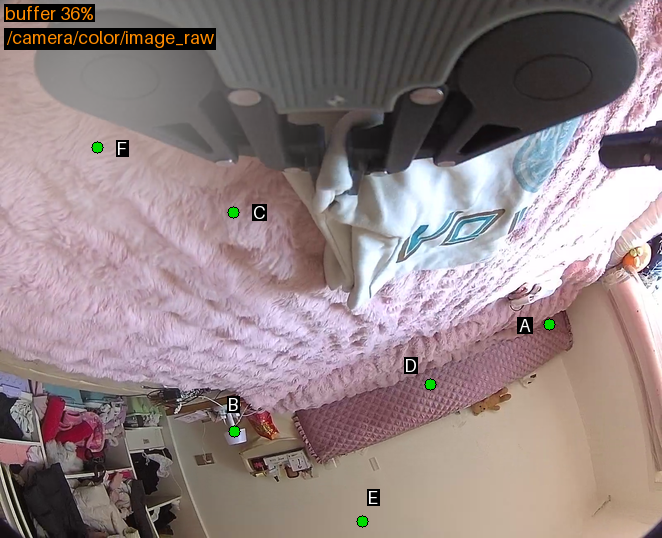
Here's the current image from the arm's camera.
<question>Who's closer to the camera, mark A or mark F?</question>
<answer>mark F</answer>
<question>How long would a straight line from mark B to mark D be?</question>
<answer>118.8 centimetres</answer>
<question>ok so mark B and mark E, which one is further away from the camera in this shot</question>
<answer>mark E</answer>
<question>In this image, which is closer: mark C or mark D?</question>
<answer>mark C</answer>
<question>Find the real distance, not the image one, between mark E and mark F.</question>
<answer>248.9 centimetres</answer>
